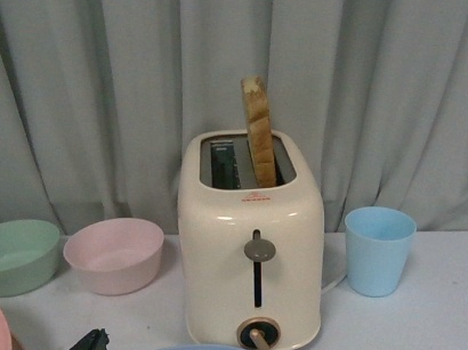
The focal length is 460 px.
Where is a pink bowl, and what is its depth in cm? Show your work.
Pixel: (114, 255)
Endpoints: (64, 256), (160, 256)
Apparent span = 160 − 64 = 96 px
Actual span ≈ 11.1 cm
Distance from the camera = focal length × actual span ÷ apparent span = 460 × 11.1 ÷ 96 = 53.2 cm
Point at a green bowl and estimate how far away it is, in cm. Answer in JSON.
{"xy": [10, 244], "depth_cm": 58.5}
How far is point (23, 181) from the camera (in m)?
0.58
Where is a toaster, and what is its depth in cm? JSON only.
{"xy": [251, 241], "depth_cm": 35.9}
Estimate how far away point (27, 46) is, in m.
0.49
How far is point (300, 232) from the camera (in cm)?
37.5
